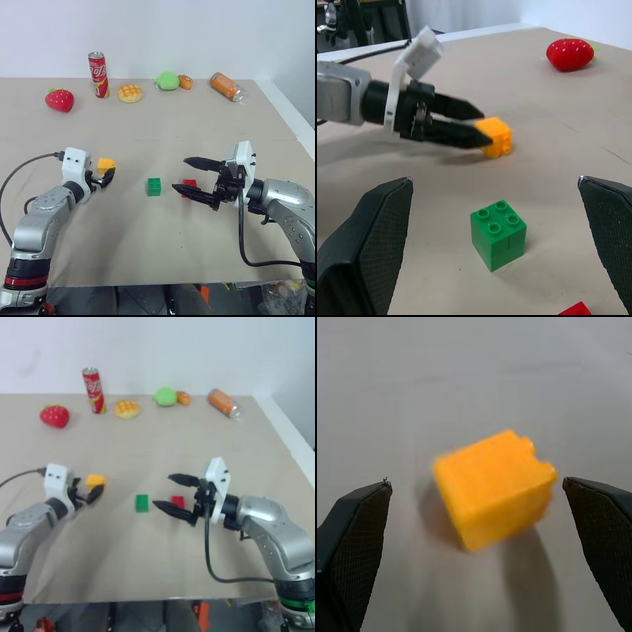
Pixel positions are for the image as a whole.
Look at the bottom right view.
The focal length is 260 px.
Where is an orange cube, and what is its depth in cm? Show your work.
Location: (494, 488)
Edge pixels: (446, 508), (551, 465)
Apparent size = √((551 - 446)² + (508 - 465)²) = 113 px
Physical size ≈ 4.5 cm
Depth = focal length · physical size / apparent size = 260 · 4.5 / 113 = 10.4 cm
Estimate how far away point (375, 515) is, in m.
0.08
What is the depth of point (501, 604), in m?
0.10
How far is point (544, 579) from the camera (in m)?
0.11
